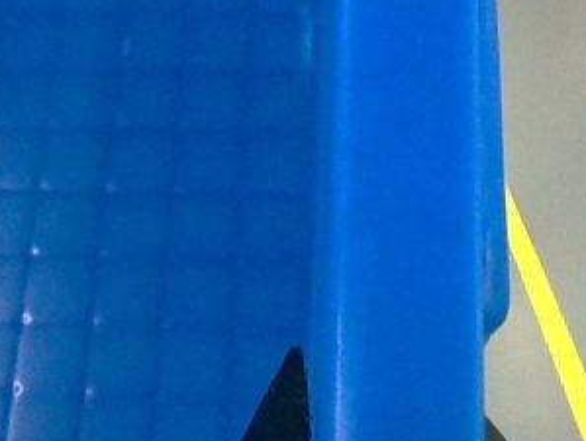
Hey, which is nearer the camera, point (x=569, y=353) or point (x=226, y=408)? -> point (x=226, y=408)
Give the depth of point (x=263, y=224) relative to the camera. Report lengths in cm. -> 23.7 centimetres
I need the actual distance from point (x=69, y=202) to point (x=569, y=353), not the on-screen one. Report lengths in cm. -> 144.8 centimetres
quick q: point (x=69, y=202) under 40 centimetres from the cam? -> yes
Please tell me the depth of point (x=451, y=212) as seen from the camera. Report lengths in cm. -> 7.8 centimetres
